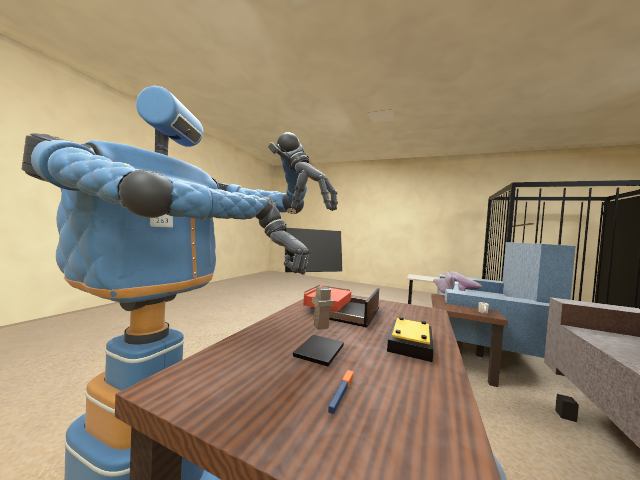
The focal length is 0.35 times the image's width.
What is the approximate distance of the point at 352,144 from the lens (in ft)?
15.40

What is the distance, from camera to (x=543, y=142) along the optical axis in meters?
4.08

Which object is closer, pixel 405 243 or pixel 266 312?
pixel 266 312

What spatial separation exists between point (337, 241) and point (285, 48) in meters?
2.37

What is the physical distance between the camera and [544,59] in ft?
7.39

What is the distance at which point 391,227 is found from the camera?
5.43 meters

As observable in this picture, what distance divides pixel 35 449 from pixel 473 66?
13.630 feet

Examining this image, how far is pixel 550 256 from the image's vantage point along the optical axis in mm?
2064

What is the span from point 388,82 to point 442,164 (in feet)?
9.52

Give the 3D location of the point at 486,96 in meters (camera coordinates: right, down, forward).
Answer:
(1.965, -1.694, 2.882)

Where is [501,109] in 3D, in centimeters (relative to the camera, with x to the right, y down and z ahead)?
(233.7, -168.1, 314.4)

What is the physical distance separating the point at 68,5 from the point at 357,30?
236.3cm

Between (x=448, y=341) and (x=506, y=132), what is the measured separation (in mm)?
4317

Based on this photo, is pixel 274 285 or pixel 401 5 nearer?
pixel 401 5

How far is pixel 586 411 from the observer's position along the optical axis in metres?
1.70

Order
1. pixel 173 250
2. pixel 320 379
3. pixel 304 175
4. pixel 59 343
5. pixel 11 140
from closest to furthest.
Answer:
1. pixel 320 379
2. pixel 304 175
3. pixel 173 250
4. pixel 59 343
5. pixel 11 140

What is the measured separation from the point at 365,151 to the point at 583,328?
13.991 feet

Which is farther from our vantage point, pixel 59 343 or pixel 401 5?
pixel 59 343

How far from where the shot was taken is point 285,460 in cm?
38.2

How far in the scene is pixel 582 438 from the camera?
1461 millimetres

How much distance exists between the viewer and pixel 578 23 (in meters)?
1.87

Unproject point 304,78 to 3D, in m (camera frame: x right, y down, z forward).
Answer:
(-0.174, -1.818, 2.748)

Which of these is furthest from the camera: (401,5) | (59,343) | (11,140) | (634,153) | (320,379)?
(634,153)
